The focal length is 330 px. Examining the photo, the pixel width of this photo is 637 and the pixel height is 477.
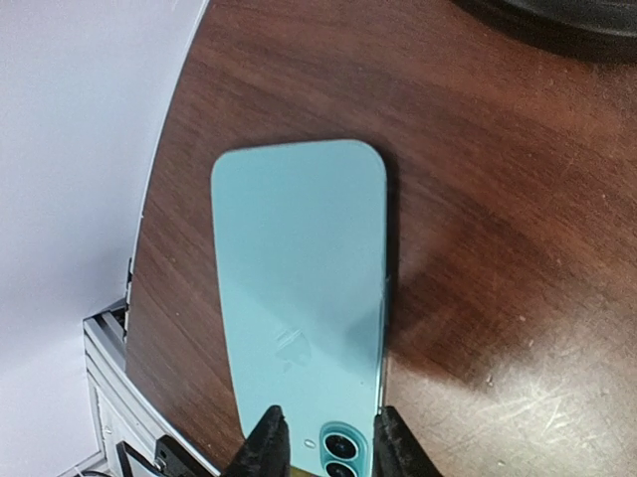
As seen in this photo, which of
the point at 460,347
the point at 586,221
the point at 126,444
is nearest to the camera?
the point at 586,221

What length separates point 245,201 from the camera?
0.397ft

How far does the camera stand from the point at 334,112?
0.106 metres

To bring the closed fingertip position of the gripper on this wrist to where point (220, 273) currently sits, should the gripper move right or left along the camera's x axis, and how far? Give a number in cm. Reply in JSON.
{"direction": "left", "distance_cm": 4.6}

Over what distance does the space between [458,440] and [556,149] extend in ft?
0.355

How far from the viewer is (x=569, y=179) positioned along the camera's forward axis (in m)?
0.078

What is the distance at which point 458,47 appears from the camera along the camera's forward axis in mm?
84

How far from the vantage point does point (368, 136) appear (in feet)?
0.336

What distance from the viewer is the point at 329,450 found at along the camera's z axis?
126mm

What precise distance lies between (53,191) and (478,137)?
23.0cm

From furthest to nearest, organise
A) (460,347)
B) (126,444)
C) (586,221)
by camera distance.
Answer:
(126,444)
(460,347)
(586,221)

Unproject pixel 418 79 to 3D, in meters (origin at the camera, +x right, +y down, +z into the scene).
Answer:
(0.028, -0.052, 0.091)

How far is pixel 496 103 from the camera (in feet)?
0.272

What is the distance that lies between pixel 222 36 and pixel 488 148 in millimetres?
116

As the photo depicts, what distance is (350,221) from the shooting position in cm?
10.4

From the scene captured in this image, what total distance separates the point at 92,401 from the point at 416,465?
15.22 inches

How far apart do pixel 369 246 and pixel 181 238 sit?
0.097 m

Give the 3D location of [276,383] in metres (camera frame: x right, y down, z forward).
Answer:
(-0.022, 0.057, 0.133)

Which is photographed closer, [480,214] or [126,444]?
[480,214]

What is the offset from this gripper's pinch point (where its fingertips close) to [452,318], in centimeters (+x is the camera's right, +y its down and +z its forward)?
(3.9, -3.0, 0.9)

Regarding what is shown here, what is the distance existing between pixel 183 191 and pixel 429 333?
0.122 meters

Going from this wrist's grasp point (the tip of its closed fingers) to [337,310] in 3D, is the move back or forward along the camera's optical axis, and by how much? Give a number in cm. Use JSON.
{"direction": "forward", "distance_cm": 2.0}

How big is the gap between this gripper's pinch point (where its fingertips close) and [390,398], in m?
0.034

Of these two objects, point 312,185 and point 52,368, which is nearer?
point 312,185

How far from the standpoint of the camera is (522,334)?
9.2cm

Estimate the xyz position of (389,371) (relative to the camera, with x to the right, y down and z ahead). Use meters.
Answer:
(0.023, 0.045, 0.116)

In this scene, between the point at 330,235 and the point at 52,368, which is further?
the point at 52,368
